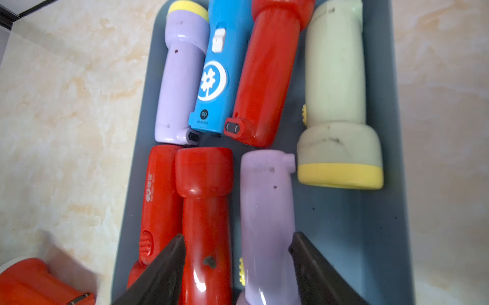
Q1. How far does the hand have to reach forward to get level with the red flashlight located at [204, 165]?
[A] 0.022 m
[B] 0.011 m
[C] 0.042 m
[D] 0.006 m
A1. [C] 0.042 m

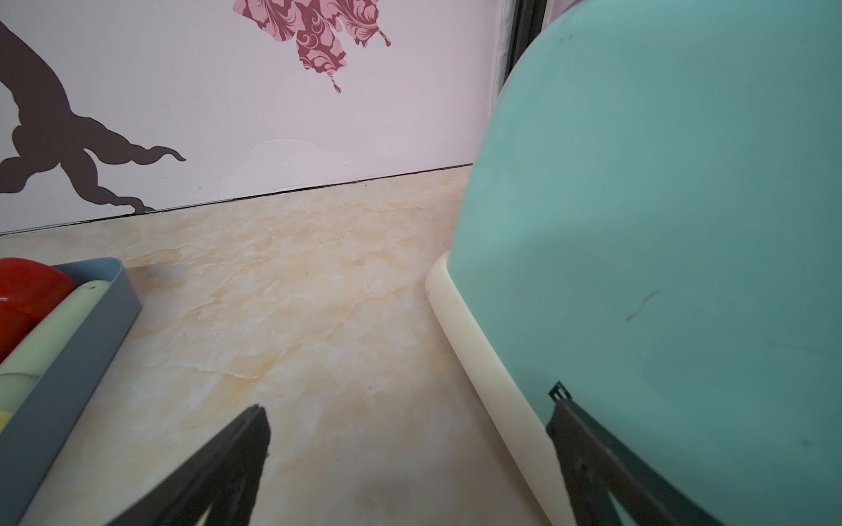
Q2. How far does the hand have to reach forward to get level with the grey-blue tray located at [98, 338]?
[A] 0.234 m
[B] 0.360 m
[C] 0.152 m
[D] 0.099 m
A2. [D] 0.099 m

